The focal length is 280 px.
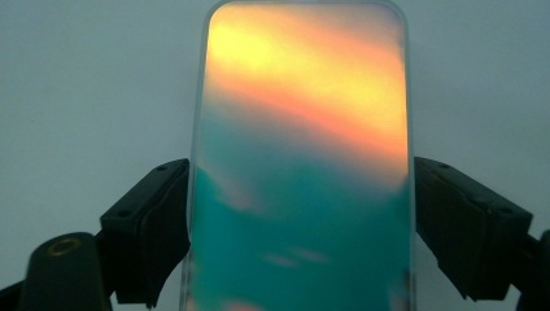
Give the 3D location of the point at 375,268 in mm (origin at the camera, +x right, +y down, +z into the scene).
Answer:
(29, 33, 81)

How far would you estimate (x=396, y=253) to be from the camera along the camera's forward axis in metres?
0.082

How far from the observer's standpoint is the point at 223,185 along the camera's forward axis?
8.6cm

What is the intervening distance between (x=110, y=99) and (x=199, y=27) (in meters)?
0.056

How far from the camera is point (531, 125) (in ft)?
0.397

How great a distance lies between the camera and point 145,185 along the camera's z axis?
75mm

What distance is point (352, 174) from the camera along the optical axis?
84 millimetres

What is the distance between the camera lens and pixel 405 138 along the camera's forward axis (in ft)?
0.281

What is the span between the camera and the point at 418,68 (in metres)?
0.129

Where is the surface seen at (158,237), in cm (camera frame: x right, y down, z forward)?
(-2.9, 2.0, 6.9)

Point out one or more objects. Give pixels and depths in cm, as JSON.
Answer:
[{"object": "phone", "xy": [305, 130], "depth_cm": 8.6}]

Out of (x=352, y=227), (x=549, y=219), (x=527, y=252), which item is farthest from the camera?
(x=549, y=219)

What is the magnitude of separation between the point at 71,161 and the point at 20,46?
0.237ft

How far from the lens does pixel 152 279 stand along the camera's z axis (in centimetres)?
6.7

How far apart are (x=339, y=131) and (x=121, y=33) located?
0.126 meters

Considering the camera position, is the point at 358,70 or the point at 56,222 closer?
the point at 358,70

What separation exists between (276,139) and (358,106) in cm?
2.7

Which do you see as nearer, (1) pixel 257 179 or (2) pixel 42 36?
(1) pixel 257 179
